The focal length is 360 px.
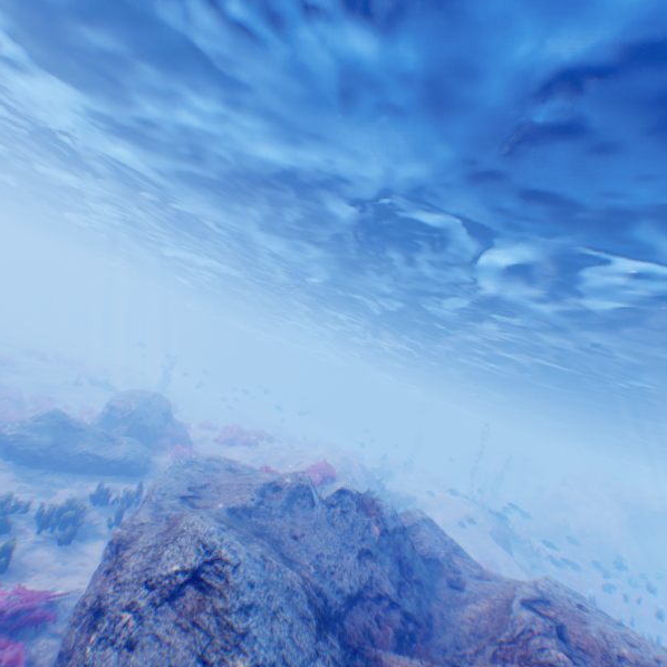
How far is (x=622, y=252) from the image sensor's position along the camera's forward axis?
9.90m

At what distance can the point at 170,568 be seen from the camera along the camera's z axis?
509 cm

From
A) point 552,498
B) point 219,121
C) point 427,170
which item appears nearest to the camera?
point 427,170

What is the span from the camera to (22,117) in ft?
55.1

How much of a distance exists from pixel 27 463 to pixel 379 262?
1589cm

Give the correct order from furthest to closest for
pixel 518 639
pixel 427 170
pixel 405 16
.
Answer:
pixel 427 170 > pixel 405 16 > pixel 518 639

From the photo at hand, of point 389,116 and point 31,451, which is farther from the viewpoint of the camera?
point 31,451

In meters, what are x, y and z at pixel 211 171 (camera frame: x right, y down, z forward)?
(-5.01, -6.68, 14.64)

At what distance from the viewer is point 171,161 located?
15.2 meters

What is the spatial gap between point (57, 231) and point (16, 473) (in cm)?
4488

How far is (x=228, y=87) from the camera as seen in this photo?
974 cm

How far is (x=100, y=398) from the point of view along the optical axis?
91.7 ft

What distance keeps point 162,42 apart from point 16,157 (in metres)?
21.6

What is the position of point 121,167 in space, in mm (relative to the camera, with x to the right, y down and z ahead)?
(-10685, -8354, 17959)

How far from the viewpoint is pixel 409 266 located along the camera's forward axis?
52.1ft

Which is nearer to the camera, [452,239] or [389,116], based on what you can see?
[389,116]

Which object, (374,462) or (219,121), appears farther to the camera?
(374,462)

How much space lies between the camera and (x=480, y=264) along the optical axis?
13.5 meters

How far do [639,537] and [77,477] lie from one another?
143 ft

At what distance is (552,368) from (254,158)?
20.3 meters

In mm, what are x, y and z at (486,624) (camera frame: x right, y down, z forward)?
(2774, 5241, 6480)

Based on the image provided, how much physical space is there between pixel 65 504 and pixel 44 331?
50.9m

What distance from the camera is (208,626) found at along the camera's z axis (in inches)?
178
